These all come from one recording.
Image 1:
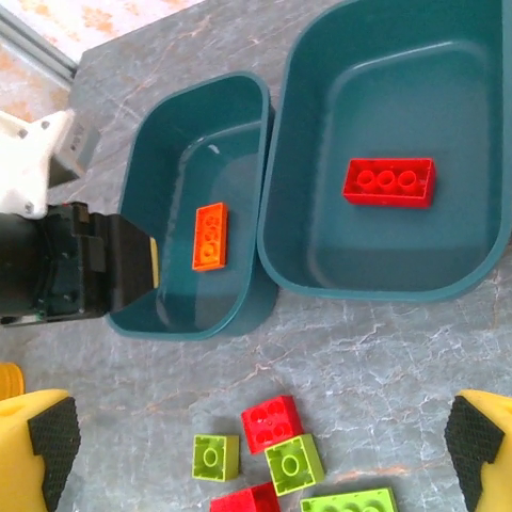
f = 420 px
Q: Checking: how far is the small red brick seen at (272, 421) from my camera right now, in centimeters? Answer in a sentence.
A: The range from the camera to the small red brick seen at (272, 421) is 31.2 cm.
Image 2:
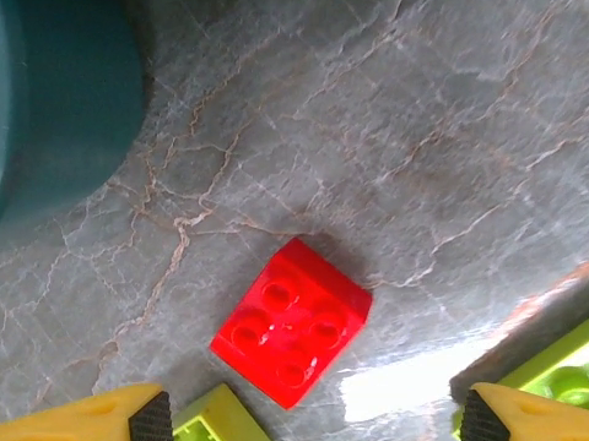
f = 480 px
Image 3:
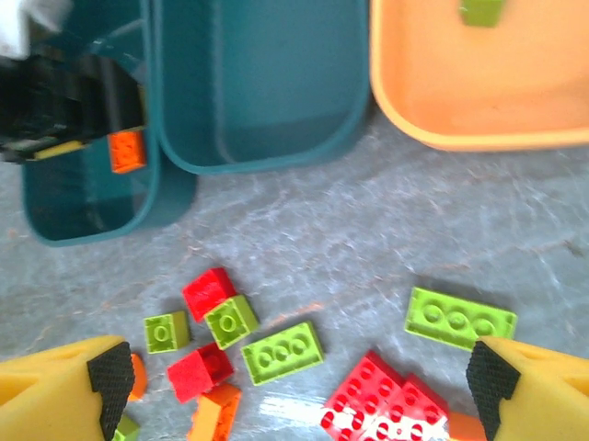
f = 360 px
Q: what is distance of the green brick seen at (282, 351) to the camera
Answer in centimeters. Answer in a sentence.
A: The green brick seen at (282, 351) has a depth from the camera of 28.9 cm.
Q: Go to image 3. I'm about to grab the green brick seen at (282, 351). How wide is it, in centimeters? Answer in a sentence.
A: From the image, the width of the green brick seen at (282, 351) is estimated at 3.3 cm.
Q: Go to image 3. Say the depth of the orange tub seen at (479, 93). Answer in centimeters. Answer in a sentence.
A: The scene depth at the orange tub seen at (479, 93) is 24.9 cm.
